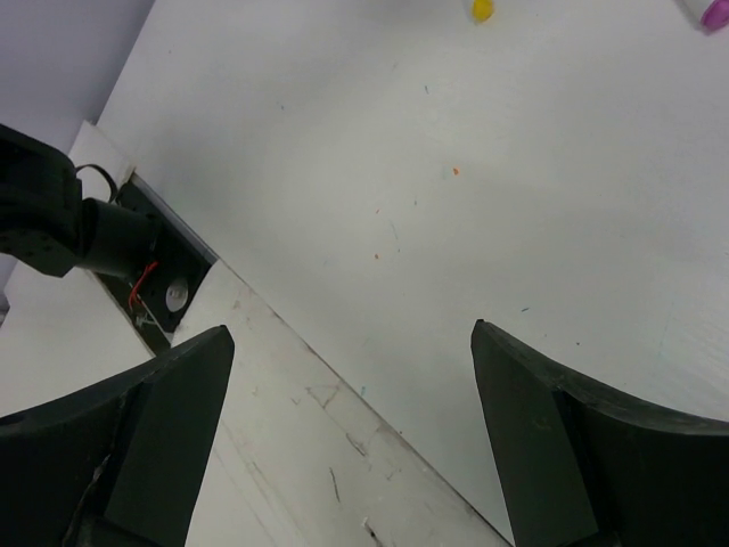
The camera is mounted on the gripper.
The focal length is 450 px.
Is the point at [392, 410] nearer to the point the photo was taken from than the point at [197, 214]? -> Yep.
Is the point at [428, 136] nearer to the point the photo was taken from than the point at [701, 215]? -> Nope.
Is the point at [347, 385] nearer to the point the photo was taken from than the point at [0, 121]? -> Yep.
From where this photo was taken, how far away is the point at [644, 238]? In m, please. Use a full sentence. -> The camera depth at the point at [644, 238] is 0.200 m.
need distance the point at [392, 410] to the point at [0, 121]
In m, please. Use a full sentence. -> Taking depth into account, the point at [392, 410] and the point at [0, 121] are 0.599 m apart.
